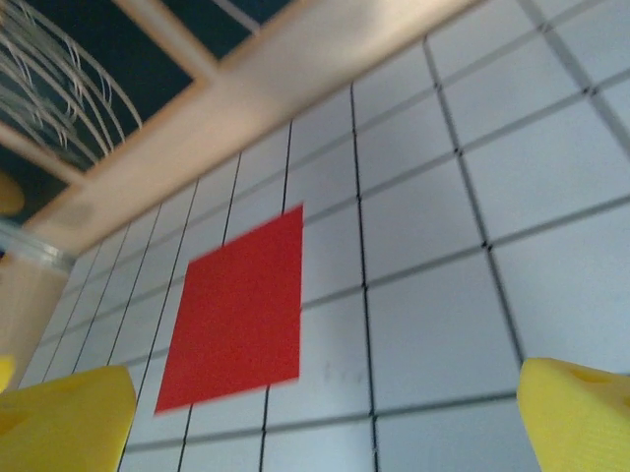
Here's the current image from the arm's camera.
the sheet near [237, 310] along-axis offset from the jaw tips: 26.4 centimeters
side offset from the fingertips to the sheet: 8.4 centimeters to the left
